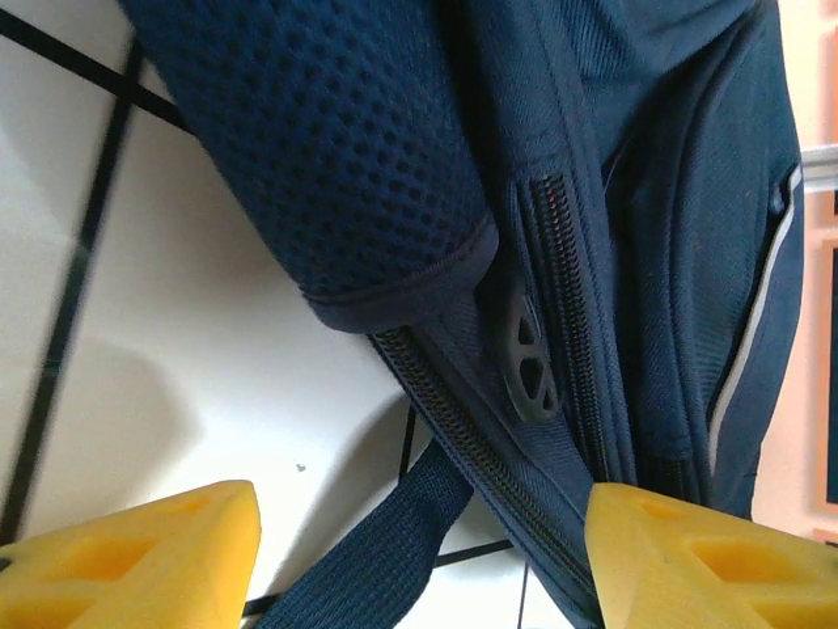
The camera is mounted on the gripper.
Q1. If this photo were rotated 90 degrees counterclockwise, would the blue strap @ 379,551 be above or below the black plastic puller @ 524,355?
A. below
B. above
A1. A

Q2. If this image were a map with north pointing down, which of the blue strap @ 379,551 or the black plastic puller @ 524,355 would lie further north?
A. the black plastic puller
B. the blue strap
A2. B

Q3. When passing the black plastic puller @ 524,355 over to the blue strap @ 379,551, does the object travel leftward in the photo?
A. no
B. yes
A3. B

